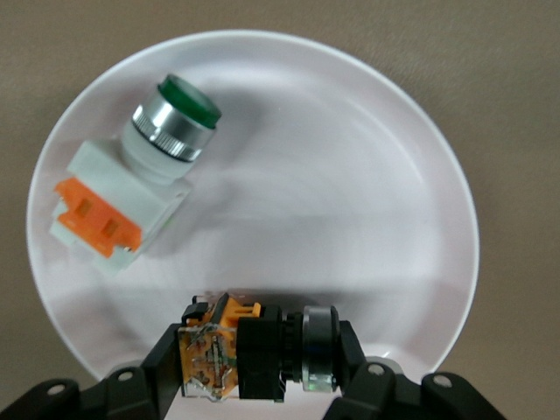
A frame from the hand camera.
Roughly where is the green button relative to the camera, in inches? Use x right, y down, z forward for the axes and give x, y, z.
[-1.2, -1.5, 4.4]
